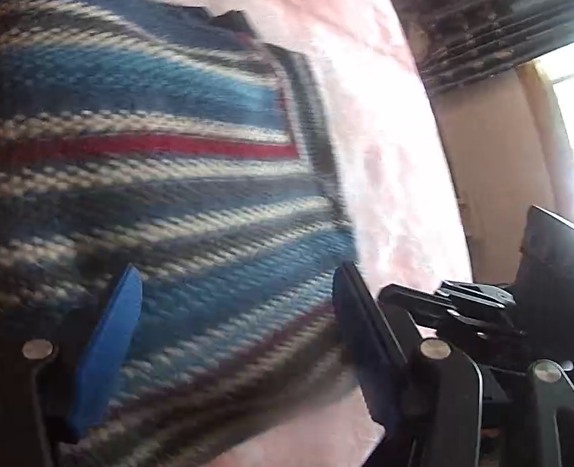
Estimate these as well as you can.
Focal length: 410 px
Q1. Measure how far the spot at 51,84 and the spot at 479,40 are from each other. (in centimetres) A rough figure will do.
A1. 261 centimetres

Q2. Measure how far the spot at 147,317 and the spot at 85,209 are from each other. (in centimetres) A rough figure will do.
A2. 4 centimetres

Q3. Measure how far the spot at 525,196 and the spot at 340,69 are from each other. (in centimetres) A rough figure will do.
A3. 220 centimetres

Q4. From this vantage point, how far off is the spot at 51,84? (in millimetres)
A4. 107 millimetres

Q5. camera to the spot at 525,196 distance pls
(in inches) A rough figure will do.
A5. 85 inches

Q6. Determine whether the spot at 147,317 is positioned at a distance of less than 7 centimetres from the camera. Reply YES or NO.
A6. NO

